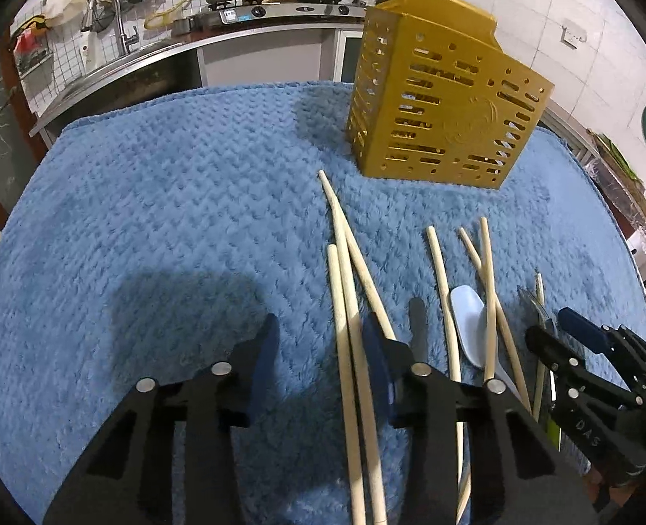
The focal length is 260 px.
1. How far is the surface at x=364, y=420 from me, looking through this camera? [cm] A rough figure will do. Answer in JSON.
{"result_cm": 11}
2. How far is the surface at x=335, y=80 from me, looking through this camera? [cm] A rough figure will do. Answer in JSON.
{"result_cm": 99}
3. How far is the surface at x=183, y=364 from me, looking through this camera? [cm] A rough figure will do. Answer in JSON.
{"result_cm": 11}
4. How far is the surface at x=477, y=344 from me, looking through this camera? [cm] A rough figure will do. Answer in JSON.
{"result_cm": 13}
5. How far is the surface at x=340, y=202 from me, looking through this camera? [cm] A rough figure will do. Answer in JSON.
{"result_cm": 18}
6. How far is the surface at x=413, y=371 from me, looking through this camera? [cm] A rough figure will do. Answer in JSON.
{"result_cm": 8}
